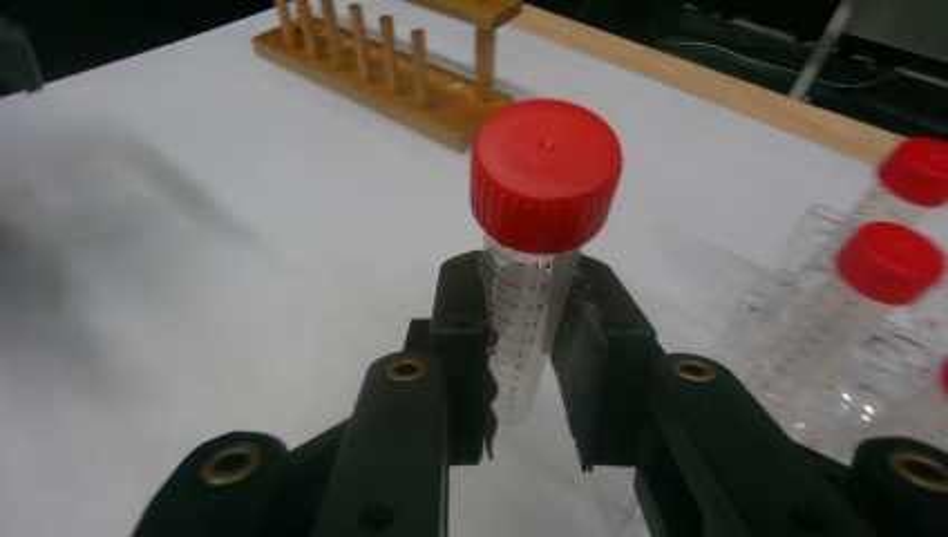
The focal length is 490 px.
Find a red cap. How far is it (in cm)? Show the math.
Location: (548, 151)
Edges: (546, 99), (546, 251)
Apparent span = 251 - 99 = 152 px
True span ~ 2.1 cm
Distance = focal length * true span / apparent span = 490 * 2.1 / 152 = 6.8 cm
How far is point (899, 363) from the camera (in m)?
0.166
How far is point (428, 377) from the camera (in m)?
0.069
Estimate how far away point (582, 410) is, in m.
0.082
